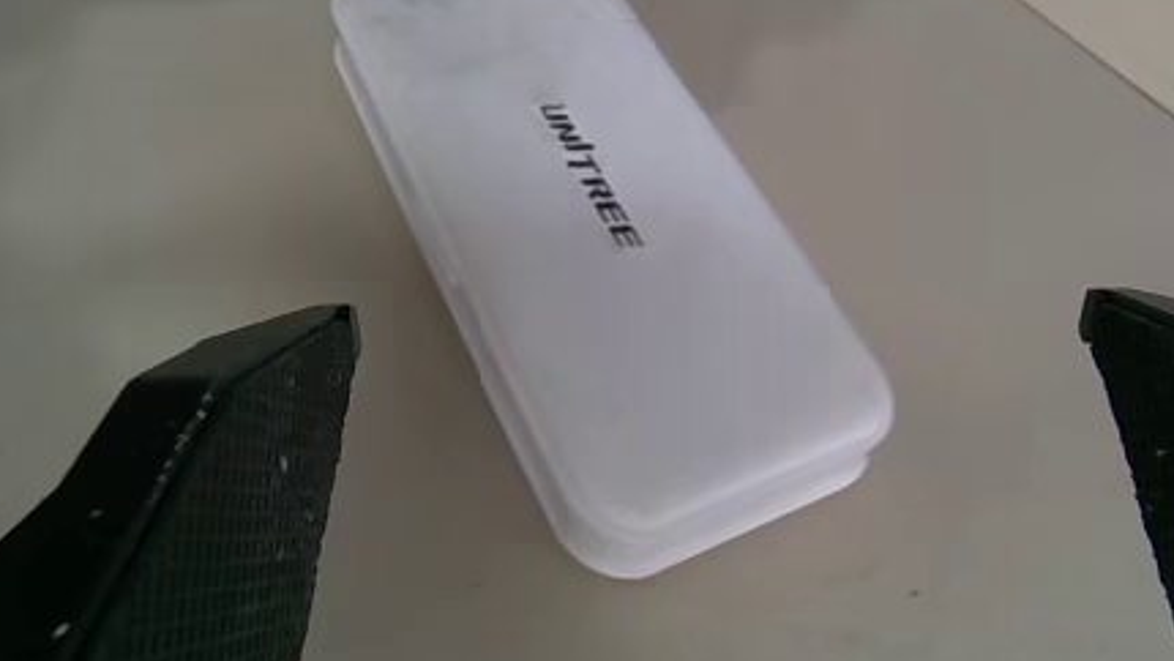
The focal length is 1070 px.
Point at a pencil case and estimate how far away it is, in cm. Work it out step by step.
Position in the image: (610, 258)
Opposite edges: (447, 303), (742, 166)
Size in the image = √((742 − 447)² + (303 − 166)²) = 325 px
Actual size ≈ 8.5 cm
Depth = focal length × actual size ÷ size in the image = 1070 × 8.5 ÷ 325 = 28.0 cm
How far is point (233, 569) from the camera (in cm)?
7.2
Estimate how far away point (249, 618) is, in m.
0.07
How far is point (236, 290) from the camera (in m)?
0.26
